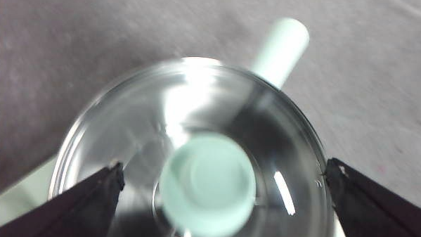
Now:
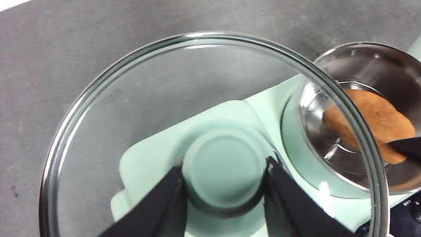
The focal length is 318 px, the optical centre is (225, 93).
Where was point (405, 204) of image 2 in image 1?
out of view
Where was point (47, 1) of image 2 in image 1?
out of view
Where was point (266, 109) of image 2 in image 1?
hidden
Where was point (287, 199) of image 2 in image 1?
on the gripper
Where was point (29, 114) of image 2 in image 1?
out of view
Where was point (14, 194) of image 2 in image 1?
out of view
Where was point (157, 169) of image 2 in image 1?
out of view
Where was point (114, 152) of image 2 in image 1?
out of view
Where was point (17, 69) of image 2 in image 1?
out of view
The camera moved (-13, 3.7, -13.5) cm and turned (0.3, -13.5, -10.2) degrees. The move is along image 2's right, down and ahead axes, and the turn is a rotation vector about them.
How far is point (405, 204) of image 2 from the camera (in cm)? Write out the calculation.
In image 1: out of view, so can't triangulate
Estimated depth ≈ 36.7 cm
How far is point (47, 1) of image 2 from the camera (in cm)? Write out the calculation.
In image 1: out of view, so can't triangulate
Estimated depth ≈ 51.4 cm
